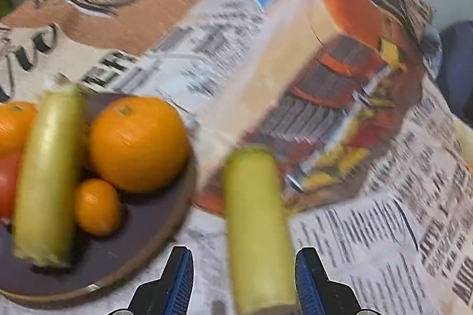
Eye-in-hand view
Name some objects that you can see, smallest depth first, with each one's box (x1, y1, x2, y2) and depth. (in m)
1. orange fruit: [75, 178, 124, 236], 0.179 m
2. orange fruit: [89, 96, 190, 193], 0.183 m

